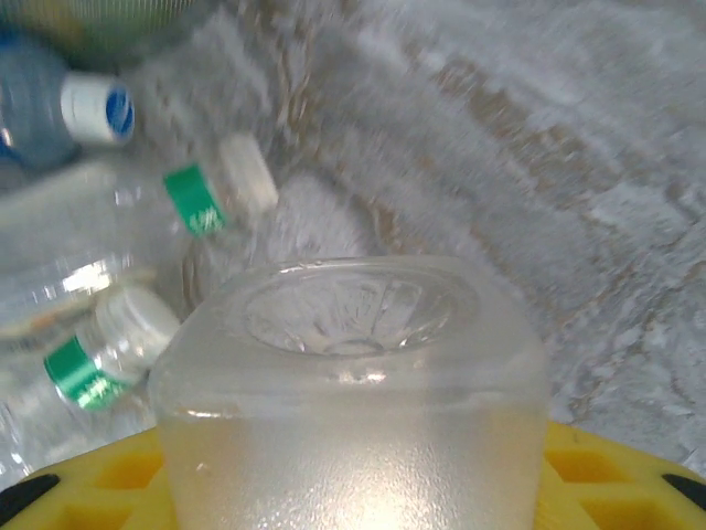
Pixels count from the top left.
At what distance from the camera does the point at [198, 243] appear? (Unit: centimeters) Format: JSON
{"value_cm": 24.6}
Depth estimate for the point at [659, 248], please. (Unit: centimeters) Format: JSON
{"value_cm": 24.0}
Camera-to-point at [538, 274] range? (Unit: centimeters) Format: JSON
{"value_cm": 24.0}
